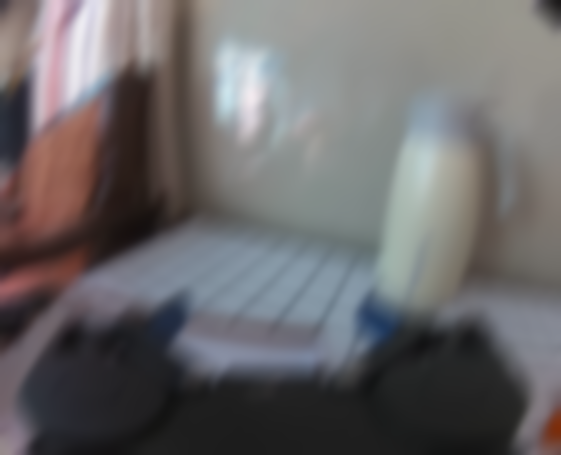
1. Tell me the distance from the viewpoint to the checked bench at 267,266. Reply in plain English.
Depth: 42.3 cm.
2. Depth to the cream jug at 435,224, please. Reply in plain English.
Close to 26.2 cm.
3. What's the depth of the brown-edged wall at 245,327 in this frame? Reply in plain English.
Close to 23.1 cm.
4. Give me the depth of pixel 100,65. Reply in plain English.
About 55.3 cm from the camera.
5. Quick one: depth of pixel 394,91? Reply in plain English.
Somewhere near 34.7 cm.
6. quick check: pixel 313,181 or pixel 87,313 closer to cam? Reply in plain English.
Pixel 87,313 is closer.
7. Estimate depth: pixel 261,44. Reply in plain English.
Depth: 42.0 cm.
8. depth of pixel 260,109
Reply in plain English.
Its depth is about 47.7 cm.
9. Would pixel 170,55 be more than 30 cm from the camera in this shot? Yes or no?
yes
